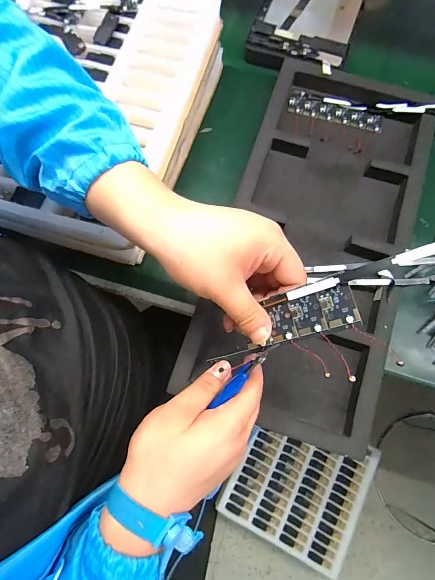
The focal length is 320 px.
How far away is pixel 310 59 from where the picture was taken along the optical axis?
49.6 cm

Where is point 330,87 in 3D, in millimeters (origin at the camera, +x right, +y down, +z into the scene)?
(161, -289, 476)

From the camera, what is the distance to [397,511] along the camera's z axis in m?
0.974

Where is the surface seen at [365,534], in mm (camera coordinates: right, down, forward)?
(461, 763, 958)

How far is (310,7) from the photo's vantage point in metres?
0.535

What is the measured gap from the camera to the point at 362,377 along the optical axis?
1.131 feet

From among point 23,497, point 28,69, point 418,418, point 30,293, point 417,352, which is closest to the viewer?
point 23,497

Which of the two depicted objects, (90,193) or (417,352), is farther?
(417,352)

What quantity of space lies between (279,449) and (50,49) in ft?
3.061

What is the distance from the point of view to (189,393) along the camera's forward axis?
248 millimetres

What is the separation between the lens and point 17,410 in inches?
8.11

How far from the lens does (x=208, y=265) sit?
0.225m

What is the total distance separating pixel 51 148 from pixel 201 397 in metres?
0.212

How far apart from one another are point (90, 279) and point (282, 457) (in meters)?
0.742

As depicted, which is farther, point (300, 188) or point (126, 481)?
point (300, 188)

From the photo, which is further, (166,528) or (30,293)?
(30,293)

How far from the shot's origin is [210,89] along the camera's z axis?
47.9cm

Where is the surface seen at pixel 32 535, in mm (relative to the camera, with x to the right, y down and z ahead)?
(-117, 156, 188)

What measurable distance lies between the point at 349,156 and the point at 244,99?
0.180 metres

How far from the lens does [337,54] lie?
0.499 m

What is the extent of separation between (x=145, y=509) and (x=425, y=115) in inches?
22.20

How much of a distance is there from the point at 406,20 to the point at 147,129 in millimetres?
528

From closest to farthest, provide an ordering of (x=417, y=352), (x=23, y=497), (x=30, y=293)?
(x=23, y=497), (x=30, y=293), (x=417, y=352)
